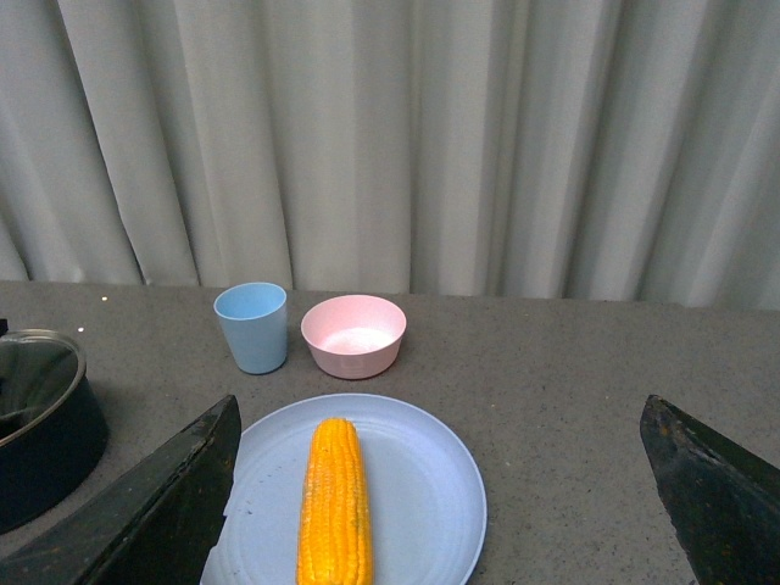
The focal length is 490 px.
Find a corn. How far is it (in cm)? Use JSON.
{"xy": [334, 536], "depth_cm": 32.2}
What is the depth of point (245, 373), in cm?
55.3
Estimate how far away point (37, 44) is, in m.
0.551
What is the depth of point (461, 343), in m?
0.601
